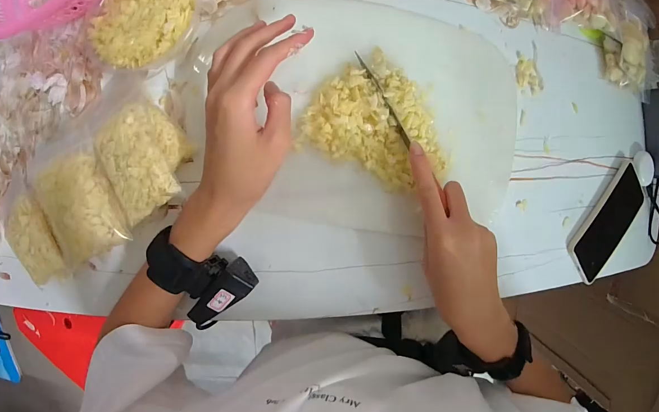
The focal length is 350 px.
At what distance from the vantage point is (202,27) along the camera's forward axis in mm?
279

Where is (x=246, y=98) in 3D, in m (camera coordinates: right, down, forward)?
(-0.053, -0.070, 0.212)

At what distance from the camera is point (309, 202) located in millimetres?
306

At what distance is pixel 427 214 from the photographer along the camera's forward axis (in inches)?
10.25

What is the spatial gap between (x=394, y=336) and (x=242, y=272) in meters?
0.189

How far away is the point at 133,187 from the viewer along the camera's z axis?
0.834ft

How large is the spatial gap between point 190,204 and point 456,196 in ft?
0.707

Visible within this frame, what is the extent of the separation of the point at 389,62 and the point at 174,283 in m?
0.263

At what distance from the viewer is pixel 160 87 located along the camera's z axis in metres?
0.282

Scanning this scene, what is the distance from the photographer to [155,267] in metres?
0.243

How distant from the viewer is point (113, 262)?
0.974ft

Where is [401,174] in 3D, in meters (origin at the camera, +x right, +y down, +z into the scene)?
(0.065, -0.028, 0.303)

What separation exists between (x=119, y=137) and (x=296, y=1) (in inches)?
7.92

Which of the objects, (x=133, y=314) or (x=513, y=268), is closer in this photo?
(x=133, y=314)

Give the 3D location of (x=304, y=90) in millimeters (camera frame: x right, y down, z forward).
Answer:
(-21, -103, 294)

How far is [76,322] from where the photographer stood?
51.9cm

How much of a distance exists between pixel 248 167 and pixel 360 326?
0.796ft

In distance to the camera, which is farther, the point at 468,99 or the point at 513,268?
the point at 513,268

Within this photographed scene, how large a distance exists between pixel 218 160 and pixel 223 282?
0.344 ft

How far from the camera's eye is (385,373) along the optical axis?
25.7 cm

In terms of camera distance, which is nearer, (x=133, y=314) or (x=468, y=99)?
(x=133, y=314)
